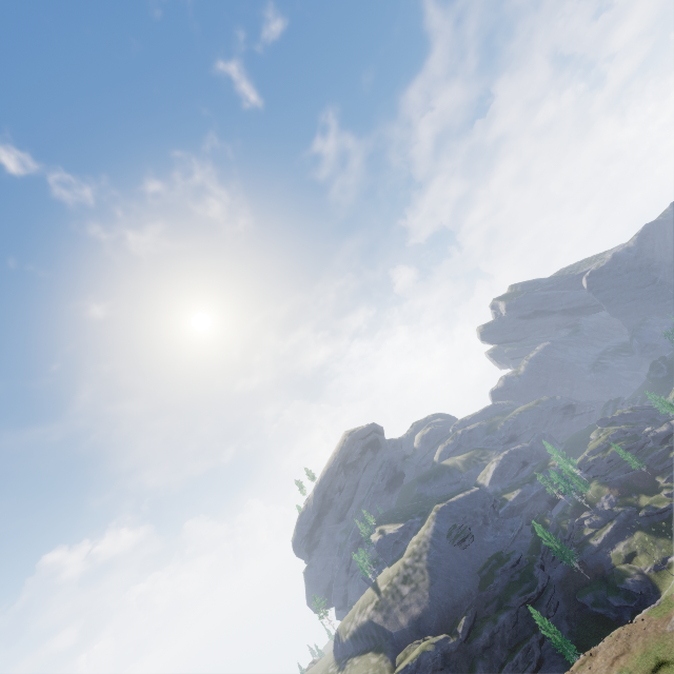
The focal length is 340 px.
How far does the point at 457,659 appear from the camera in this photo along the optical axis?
2817 inches

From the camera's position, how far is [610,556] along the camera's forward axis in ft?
262

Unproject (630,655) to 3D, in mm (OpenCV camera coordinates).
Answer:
(31086, 33765, 35719)

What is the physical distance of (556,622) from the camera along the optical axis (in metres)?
77.6

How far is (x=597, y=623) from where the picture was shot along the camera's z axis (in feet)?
238

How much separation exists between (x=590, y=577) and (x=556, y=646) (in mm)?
22263

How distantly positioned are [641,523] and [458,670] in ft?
177

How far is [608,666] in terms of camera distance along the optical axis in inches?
1443

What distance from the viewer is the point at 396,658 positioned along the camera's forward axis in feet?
248

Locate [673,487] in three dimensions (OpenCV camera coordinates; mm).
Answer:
(78377, 34957, 78500)

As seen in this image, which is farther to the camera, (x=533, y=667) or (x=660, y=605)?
(x=533, y=667)

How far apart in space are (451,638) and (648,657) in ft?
174

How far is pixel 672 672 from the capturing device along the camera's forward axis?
31.7m

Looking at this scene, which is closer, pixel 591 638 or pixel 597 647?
pixel 597 647

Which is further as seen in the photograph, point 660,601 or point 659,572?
point 659,572

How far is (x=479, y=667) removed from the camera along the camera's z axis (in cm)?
6981

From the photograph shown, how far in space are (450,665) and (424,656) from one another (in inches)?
241

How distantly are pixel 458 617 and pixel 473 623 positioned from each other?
3.24 metres

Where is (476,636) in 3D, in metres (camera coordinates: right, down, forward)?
(30.41, 65.29, 73.44)

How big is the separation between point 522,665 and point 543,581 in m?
17.0

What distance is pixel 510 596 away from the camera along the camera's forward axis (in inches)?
3098
